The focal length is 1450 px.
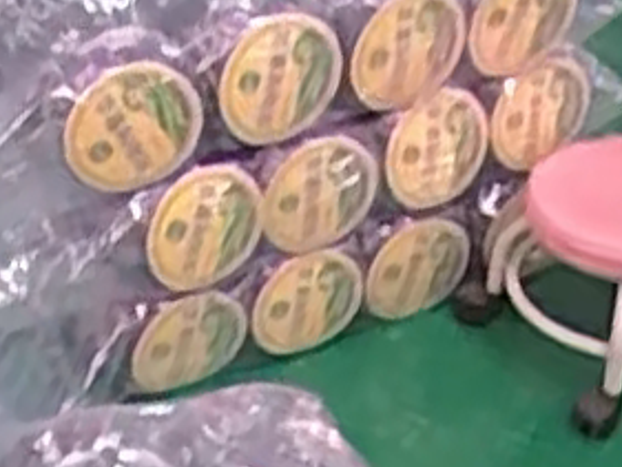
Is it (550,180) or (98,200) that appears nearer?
(98,200)

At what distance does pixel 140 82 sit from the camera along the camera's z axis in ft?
4.827

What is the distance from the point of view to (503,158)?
1.903 meters

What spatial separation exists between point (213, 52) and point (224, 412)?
43.5 cm

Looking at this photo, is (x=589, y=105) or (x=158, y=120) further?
(x=589, y=105)

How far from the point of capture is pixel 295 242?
1702 mm

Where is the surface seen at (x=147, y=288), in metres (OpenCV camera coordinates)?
(-0.186, 0.063, 1.640)

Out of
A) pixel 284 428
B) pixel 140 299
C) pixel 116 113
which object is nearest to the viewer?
pixel 284 428

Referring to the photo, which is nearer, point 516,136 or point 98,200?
point 98,200

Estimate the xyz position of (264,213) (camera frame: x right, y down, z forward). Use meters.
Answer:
(-0.053, -0.023, 1.665)

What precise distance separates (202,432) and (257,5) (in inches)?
18.97

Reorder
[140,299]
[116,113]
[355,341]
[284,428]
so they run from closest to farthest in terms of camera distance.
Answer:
[284,428] → [116,113] → [140,299] → [355,341]

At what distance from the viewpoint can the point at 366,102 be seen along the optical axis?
164.4 centimetres

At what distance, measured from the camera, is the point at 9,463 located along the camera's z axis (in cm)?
124.8

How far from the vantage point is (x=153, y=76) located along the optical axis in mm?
1470

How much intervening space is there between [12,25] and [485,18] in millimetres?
534

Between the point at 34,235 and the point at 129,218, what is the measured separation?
0.133 meters

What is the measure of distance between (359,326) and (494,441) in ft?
0.723

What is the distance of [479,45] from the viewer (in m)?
1.689

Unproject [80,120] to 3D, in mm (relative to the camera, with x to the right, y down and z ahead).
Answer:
(-235, -115, 1471)

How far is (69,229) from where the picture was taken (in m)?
1.624

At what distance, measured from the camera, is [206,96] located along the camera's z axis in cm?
153.5

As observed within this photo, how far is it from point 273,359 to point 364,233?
190mm
